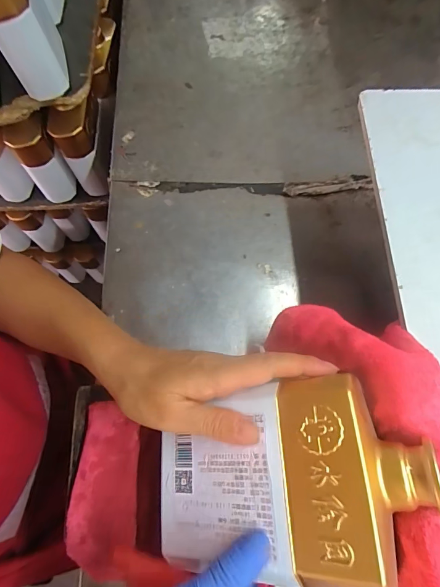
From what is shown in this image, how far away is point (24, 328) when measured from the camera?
12.11 inches

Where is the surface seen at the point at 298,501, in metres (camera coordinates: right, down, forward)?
(0.043, 0.114, 0.189)

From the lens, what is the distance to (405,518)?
7.61 inches

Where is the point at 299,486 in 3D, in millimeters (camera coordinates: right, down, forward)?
(44, 107, 191)

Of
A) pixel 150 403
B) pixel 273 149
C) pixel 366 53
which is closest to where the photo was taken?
pixel 150 403

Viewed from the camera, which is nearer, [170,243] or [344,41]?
[170,243]

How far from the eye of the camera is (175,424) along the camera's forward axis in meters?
0.214

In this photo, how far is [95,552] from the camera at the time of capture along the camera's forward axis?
0.248 meters

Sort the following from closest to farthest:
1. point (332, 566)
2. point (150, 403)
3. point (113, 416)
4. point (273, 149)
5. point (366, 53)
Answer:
point (332, 566) < point (150, 403) < point (113, 416) < point (273, 149) < point (366, 53)

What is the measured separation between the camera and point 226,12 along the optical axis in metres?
0.538

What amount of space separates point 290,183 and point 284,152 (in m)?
0.046

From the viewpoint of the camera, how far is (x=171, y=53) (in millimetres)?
511

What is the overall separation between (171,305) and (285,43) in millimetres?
430

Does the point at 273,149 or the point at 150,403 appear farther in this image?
the point at 273,149

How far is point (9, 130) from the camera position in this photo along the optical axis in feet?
1.629

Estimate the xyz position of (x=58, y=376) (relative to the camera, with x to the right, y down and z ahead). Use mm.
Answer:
(-199, 103, 418)

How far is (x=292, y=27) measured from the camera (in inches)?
20.93

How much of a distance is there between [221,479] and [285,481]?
0.136 ft

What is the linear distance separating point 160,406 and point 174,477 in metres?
0.056

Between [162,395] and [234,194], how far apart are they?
29.0 centimetres

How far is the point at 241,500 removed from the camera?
0.205 metres

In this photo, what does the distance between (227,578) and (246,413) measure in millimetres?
85

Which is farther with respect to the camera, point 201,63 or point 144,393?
point 201,63
